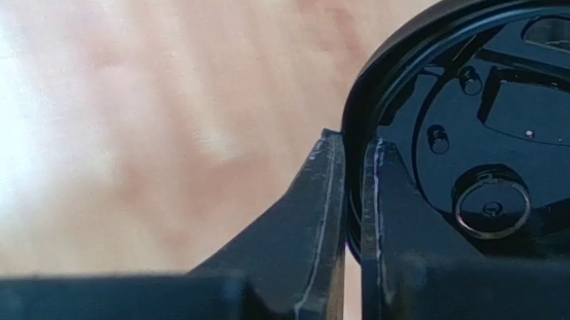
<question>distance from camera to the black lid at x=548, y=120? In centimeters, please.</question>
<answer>Approximately 14.5 centimeters.</answer>
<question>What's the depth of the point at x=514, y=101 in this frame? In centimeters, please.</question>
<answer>14.4 centimeters.</answer>
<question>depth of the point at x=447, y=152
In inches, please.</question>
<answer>Maybe 5.9 inches.</answer>
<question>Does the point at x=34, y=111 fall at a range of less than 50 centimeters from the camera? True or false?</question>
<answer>true</answer>
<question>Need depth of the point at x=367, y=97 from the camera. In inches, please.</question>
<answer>5.6 inches, roughly.</answer>
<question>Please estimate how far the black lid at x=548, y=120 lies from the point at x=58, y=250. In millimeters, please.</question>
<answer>I'd say 253 millimeters.</answer>
